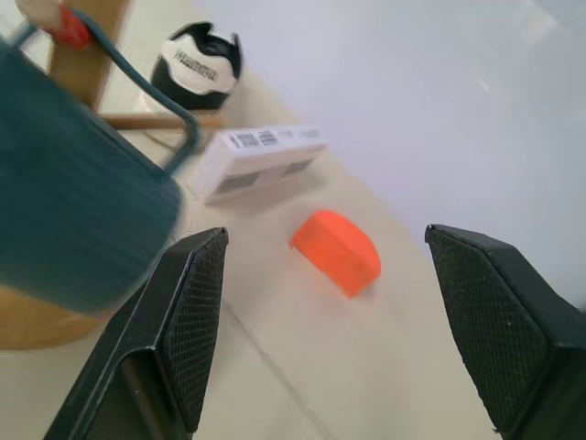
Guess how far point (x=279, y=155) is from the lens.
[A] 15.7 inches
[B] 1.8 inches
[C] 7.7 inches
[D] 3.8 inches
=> A
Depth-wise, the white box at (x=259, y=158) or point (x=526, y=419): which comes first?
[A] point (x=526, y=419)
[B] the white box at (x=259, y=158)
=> A
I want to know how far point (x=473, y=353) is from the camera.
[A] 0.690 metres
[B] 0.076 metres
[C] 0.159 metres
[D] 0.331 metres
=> B
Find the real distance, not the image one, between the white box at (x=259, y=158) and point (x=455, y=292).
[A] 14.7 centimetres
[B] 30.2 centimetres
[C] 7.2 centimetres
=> B
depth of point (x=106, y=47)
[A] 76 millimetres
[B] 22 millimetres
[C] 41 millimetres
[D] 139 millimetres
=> D
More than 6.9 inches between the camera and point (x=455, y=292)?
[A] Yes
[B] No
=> B
